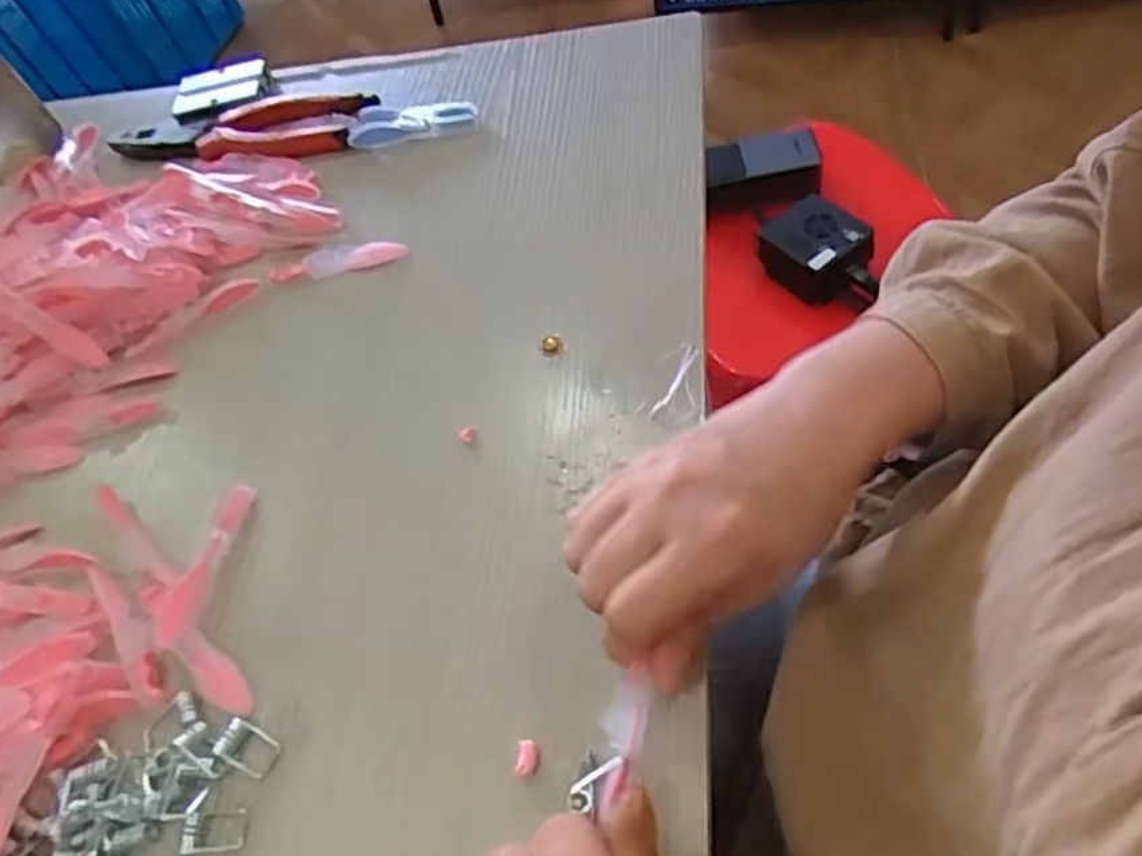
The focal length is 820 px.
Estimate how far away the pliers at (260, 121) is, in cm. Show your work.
Edge pixels: (119, 153), (376, 96)
Physical size parallel to the image plane ≈ 17.8 cm
Size in pixels = √((376 − 119)² + (153 − 96)²) = 263 px
Distance = focal length × physical size / size in pixels = 820 × 17.8 / 263 = 55.5 cm
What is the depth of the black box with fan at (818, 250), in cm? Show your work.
Edge pixels: (758, 250), (874, 250)
Physical size parallel to the image plane ≈ 10.5 cm
Size in pixels = 874 − 758 = 116 px
Distance = focal length × physical size / size in pixels = 820 × 10.5 / 116 = 74.2 cm
